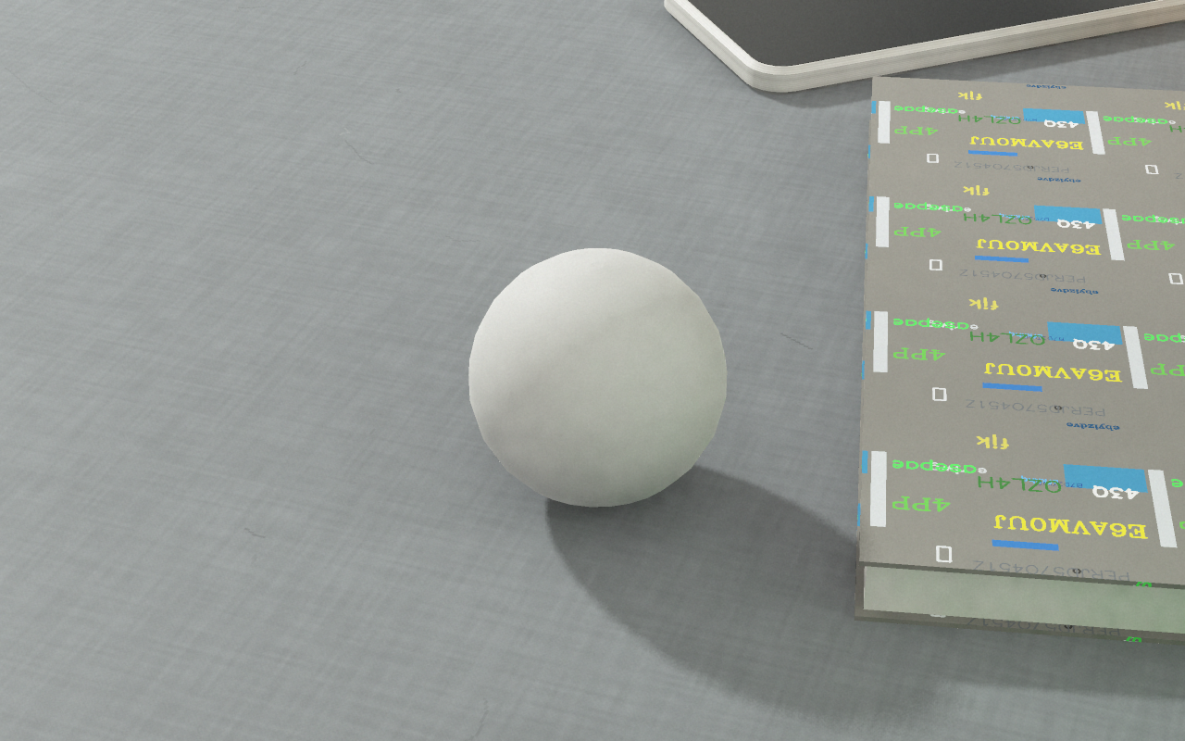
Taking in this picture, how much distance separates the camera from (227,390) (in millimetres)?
425

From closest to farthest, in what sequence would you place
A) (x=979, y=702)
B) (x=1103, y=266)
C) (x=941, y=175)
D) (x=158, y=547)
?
1. (x=979, y=702)
2. (x=158, y=547)
3. (x=1103, y=266)
4. (x=941, y=175)

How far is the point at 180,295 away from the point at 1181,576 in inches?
8.92

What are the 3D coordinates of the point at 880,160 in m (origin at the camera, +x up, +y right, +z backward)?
(0.049, 0.068, -0.482)

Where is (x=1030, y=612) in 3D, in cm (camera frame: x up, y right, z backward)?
(-4.2, 7.7, -35.9)

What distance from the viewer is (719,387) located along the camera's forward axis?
0.375 metres

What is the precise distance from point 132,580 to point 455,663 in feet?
0.211

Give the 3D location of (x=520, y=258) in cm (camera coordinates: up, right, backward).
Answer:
(2.6, -1.6, -47.0)

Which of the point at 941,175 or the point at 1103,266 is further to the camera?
the point at 941,175

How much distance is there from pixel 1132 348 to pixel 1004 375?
0.029m

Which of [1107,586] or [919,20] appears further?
[919,20]

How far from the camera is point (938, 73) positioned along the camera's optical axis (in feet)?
1.815

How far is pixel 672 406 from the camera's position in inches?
14.35

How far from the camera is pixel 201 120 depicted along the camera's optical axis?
0.532m

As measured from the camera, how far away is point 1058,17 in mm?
564

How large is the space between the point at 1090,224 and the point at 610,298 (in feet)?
0.465

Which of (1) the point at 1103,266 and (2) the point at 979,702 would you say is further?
(1) the point at 1103,266

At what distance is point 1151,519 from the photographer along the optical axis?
14.35 inches

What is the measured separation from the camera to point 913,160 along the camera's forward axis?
481mm

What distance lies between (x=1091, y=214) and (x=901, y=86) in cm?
7.5

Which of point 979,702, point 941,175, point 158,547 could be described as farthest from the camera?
point 941,175

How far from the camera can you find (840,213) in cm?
48.8

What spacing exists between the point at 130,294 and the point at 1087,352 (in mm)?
208
